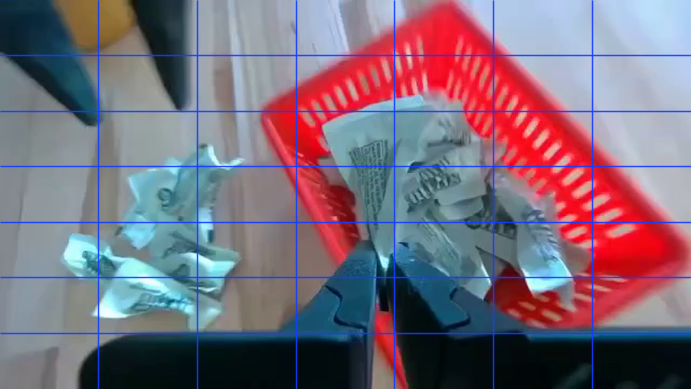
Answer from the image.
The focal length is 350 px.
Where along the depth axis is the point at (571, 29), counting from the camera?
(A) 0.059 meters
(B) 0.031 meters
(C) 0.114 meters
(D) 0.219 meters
D
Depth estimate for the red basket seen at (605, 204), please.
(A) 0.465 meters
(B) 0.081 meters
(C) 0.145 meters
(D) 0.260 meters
C
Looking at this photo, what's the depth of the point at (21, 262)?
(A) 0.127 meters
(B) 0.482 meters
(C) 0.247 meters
C
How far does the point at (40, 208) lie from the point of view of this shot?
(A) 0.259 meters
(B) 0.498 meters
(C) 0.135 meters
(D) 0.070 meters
A
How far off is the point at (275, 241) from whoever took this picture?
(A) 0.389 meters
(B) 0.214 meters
B
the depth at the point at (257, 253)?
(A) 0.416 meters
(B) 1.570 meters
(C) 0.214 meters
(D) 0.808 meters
C
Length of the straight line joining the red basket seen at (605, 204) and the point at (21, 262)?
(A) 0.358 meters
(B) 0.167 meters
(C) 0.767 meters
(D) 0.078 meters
A
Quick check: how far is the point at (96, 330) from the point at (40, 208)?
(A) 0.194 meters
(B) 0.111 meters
B
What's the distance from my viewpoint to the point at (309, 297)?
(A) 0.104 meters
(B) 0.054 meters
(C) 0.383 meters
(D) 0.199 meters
D
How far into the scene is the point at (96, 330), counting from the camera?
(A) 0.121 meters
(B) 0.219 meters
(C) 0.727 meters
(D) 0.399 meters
B
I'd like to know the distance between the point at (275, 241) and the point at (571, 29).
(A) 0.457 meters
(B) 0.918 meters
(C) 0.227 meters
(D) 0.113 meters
C
